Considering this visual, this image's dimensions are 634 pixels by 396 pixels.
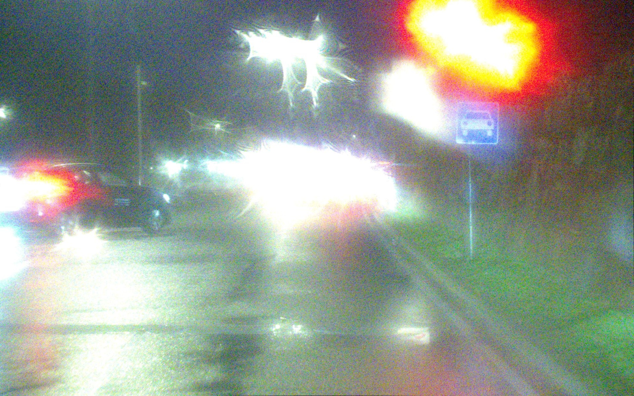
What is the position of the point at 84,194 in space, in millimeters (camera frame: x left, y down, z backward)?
(4749, 10, -23324)

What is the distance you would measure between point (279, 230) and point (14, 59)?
52013mm

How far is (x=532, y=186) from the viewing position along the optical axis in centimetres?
1612

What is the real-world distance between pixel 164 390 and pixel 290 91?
229 ft

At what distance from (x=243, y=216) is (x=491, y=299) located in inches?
2571

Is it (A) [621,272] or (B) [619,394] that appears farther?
(A) [621,272]

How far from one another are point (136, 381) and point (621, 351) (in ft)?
11.7

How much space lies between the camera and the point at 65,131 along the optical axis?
26064mm

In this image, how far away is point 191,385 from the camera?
26.2 feet

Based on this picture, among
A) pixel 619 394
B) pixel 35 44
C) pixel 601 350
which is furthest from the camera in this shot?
pixel 35 44

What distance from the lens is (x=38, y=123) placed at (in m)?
26.0

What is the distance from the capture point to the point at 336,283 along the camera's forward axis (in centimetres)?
1499

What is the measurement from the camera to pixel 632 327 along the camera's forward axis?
8.90 meters

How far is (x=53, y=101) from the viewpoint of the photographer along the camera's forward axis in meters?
26.0

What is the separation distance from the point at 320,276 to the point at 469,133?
2978mm

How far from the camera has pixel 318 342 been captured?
33.1 ft

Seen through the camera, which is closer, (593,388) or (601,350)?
(593,388)

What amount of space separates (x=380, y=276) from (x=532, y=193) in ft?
8.08

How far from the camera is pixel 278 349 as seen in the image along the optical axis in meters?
9.73

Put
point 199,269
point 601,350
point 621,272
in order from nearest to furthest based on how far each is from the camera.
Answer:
point 601,350 → point 621,272 → point 199,269

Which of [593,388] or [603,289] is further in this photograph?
[603,289]

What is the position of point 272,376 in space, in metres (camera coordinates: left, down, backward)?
(0.31, 1.31, -8.20)

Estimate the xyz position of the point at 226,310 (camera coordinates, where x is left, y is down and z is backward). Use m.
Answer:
(0.93, 1.22, -11.91)
